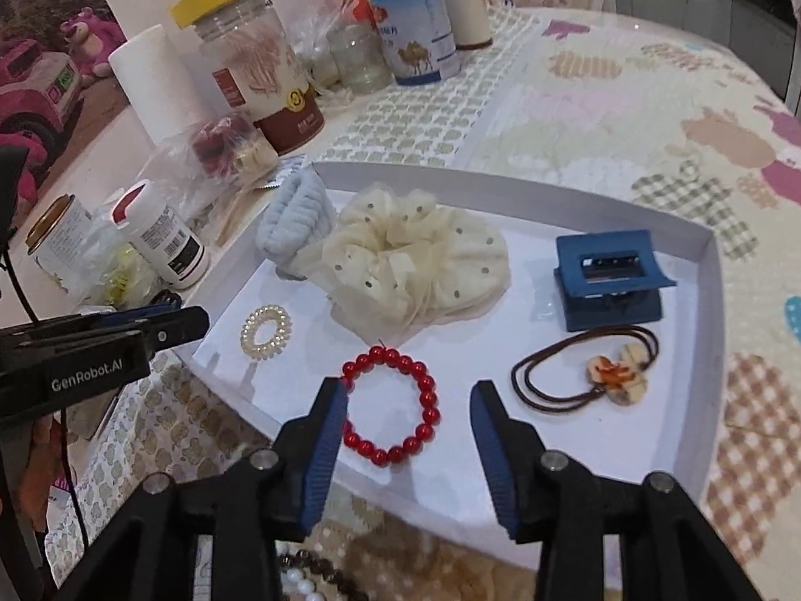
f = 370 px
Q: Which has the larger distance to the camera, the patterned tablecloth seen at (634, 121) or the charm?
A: patterned tablecloth
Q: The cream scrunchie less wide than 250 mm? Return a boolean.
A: true
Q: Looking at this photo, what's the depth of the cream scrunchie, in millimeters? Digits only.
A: 219
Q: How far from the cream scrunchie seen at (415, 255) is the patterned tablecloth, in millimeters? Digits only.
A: 291
